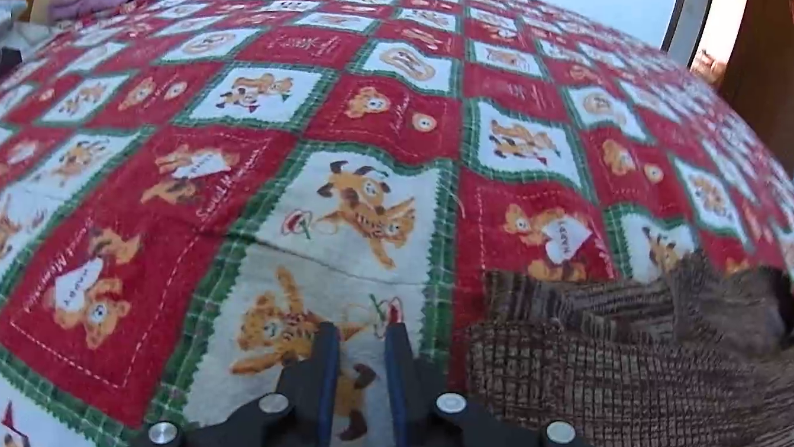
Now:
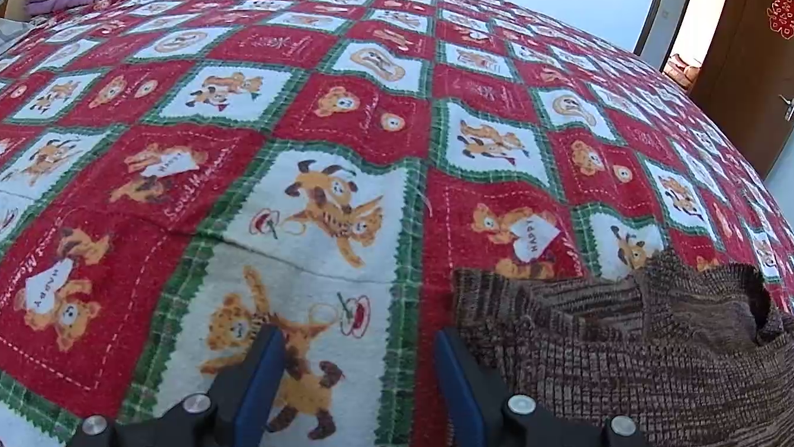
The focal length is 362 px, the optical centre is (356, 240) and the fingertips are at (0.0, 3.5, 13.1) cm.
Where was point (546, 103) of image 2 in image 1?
[577, 101]
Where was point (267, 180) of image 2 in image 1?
[299, 181]
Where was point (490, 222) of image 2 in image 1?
[522, 223]
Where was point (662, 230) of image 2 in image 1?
[693, 231]
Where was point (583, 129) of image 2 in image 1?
[613, 128]
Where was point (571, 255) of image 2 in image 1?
[603, 257]
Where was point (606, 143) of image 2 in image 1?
[636, 142]
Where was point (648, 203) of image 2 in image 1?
[679, 204]
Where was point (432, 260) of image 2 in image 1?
[464, 262]
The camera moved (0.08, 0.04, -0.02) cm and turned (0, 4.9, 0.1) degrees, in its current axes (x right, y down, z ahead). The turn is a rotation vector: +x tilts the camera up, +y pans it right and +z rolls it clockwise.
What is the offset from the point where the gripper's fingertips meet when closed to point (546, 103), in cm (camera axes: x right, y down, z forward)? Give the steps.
Same point in image 1: (577, 101)
Lens distortion: too large to triangulate
Depth by eye ≈ 26.7 cm
Right of the camera ≈ 16.6 cm
Down from the camera ≈ -11.9 cm
From the fingertips = (right, down, depth) - fingertips = (16.6, -11.9, 26.7) - (0.0, 3.5, 13.1) = (16.6, -15.4, 13.6) cm
Would closing now pinch that exact spot? no
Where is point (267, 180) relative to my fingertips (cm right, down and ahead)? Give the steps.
Same point in image 1: (299, 181)
Lens distortion: small
Without the rotation = (299, 181) rotated by (0, -4.9, -0.1) degrees = (267, 180)
Parallax in x = 267 - 267 = 0 px, too small to triangulate
Depth by eye ≈ 15.3 cm
Right of the camera ≈ -3.9 cm
Down from the camera ≈ -2.6 cm
From the fingertips = (right, down, depth) - fingertips = (-3.9, -2.6, 15.3) - (0.0, 3.5, 13.1) = (-3.9, -6.1, 2.2) cm
Would closing now pinch that exact spot? no
